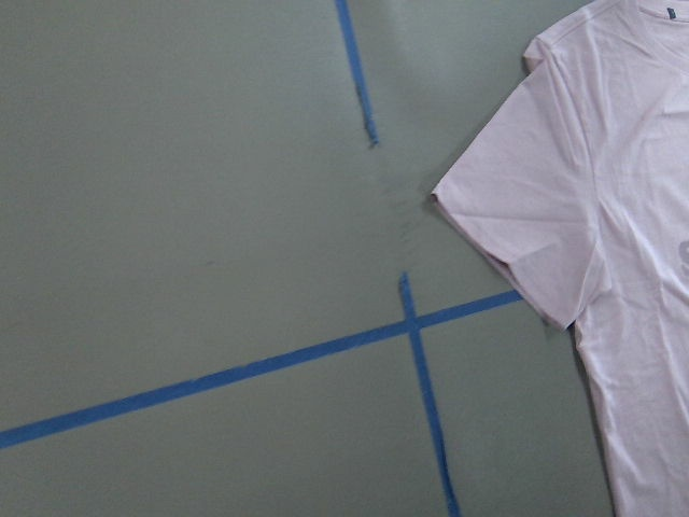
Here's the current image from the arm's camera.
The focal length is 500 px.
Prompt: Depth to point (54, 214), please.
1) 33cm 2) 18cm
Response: 1) 33cm

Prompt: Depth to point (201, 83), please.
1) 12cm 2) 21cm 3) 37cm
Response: 3) 37cm

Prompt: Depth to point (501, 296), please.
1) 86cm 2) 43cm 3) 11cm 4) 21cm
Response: 2) 43cm

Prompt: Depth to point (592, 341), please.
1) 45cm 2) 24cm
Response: 1) 45cm

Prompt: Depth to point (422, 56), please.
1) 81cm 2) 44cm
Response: 2) 44cm

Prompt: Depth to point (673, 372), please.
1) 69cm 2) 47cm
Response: 2) 47cm

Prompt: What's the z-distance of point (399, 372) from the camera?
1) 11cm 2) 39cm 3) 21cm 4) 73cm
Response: 2) 39cm

